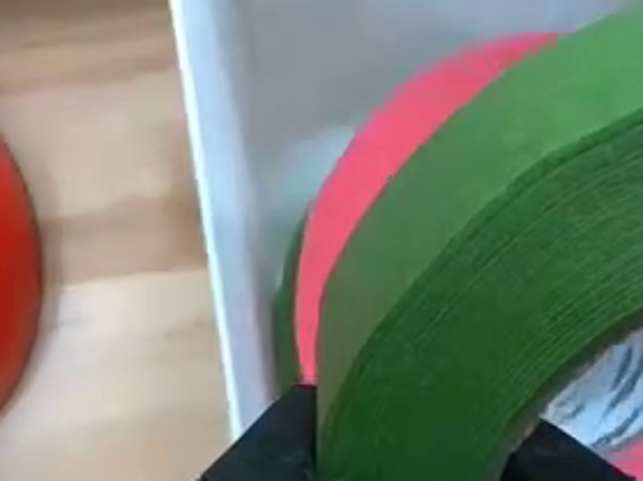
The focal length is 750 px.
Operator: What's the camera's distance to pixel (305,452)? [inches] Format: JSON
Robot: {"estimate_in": 3}
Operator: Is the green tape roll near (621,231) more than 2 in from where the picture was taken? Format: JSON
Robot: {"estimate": true}
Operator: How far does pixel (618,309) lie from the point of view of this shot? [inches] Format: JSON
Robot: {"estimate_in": 3}
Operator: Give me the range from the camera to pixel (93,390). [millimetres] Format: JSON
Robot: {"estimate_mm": 228}
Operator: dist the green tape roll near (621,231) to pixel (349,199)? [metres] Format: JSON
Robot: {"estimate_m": 0.11}
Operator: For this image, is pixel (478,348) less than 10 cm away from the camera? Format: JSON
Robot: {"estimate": true}
